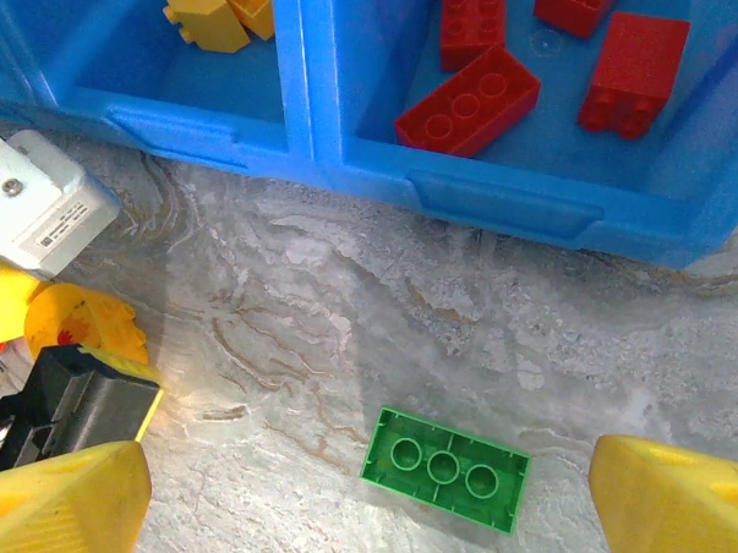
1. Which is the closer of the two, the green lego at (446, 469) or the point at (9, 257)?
The point at (9, 257)
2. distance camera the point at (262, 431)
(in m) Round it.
0.23 meters
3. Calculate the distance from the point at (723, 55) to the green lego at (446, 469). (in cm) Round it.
19 centimeters
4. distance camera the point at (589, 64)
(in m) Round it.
0.24 meters
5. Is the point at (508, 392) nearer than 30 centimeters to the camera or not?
Yes
